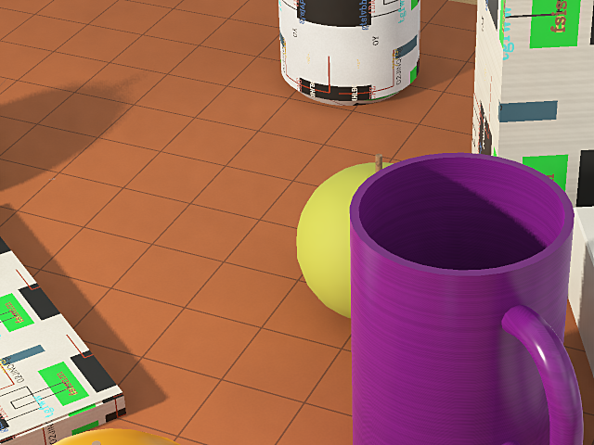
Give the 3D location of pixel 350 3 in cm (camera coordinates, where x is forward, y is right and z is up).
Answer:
(70.2, 2.5, 10.3)

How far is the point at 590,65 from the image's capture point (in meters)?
0.567

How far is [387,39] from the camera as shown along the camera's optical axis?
71.8cm

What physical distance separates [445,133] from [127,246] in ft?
0.551

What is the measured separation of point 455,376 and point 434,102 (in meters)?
0.289

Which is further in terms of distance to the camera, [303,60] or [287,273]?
[303,60]

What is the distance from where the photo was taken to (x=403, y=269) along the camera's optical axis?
45.7 centimetres

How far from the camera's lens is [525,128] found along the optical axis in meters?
0.581

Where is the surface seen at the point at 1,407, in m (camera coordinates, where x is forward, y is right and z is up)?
(0.543, -0.107, -0.067)

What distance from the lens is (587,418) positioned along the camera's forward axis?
0.544 m

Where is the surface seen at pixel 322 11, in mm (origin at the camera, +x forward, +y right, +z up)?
(708, 12, 99)

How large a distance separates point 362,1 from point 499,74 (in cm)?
14.6

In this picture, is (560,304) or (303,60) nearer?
(560,304)

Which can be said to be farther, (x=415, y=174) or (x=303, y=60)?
(x=303, y=60)

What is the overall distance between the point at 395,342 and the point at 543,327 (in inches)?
1.97

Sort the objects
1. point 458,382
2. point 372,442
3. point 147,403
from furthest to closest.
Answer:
1. point 147,403
2. point 372,442
3. point 458,382

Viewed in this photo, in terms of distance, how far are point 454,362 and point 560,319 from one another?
0.040 metres

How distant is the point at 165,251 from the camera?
2.100 feet

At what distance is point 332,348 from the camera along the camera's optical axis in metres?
0.582

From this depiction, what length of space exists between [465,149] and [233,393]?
0.655ft

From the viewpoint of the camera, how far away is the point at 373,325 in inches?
18.90

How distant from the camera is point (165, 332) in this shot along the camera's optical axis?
0.593 meters

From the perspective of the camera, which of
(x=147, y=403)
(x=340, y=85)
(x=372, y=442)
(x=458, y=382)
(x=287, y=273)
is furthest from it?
(x=340, y=85)
